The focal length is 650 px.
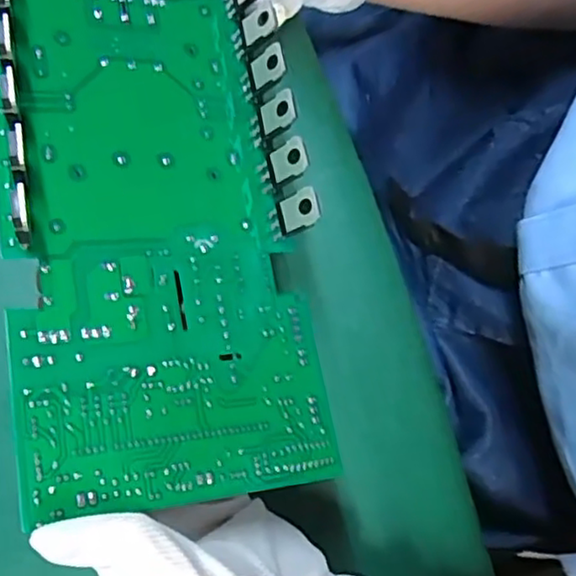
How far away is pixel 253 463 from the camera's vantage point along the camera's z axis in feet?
0.822

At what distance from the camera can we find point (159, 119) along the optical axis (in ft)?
0.900

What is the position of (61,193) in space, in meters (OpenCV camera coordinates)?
(-0.090, -0.037, 0.242)

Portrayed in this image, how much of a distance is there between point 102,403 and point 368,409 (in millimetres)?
156

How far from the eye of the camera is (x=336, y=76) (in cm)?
42.2

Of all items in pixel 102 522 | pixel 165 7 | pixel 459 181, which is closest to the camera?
pixel 102 522

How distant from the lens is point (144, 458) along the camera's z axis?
230 millimetres

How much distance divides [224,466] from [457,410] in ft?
0.738

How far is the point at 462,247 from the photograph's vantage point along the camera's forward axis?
1.387ft

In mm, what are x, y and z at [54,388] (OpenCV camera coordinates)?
(-83, 36, 220)

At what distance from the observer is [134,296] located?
0.246 m

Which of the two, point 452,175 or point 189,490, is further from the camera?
point 452,175

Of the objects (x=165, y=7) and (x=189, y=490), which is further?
(x=165, y=7)

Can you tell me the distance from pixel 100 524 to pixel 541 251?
257 millimetres

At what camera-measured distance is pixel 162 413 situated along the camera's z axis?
23.8 cm

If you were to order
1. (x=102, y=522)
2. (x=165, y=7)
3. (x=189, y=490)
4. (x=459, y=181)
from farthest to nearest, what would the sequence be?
1. (x=459, y=181)
2. (x=165, y=7)
3. (x=189, y=490)
4. (x=102, y=522)

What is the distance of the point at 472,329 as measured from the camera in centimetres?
42.4

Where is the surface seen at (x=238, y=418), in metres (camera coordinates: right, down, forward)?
(-0.022, 0.050, 0.253)

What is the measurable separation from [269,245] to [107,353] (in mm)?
88

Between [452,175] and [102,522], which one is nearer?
[102,522]

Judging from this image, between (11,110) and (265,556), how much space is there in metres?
0.193

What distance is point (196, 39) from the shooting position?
0.973 feet

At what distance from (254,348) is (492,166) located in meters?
0.264
